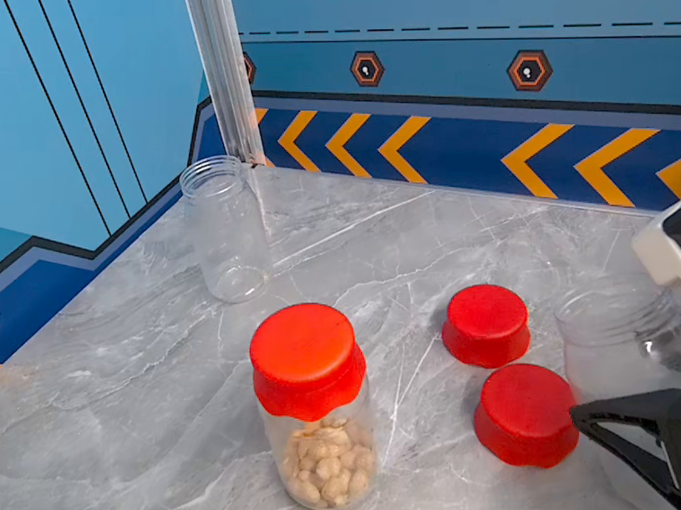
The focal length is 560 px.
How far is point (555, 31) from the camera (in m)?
0.588
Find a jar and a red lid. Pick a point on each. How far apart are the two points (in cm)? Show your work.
Jar: at (308, 361), depth ≈ 32.7 cm
Red lid: at (525, 427), depth ≈ 39.0 cm
Offset across the image ≈ 16.1 cm
Depth offset = 39.0 − 32.7 = 6.3 cm
Distance = √(offset across the image² + depth offset²) = √(16.1² + 6.3²) = 17.3 cm
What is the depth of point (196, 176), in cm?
53.8
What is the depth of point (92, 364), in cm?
56.2
